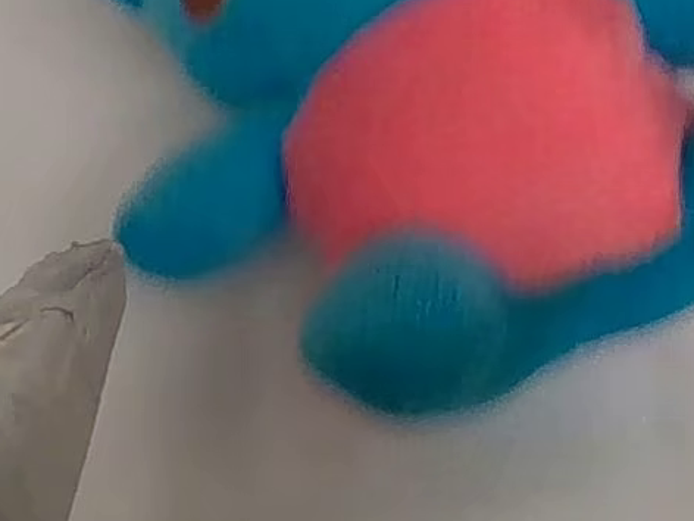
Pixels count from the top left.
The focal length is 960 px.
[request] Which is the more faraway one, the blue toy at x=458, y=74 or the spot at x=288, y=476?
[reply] the spot at x=288, y=476
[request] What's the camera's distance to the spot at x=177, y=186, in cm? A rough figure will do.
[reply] 21 cm, roughly.
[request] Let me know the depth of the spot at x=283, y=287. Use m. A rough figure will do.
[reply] 0.26 m or so.
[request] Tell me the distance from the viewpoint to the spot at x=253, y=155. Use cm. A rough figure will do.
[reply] The depth is 21 cm.
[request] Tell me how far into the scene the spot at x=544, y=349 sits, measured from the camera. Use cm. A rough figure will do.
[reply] The depth is 19 cm.
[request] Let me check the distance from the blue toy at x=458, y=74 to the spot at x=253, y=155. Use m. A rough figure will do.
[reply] Somewhere around 0.05 m.
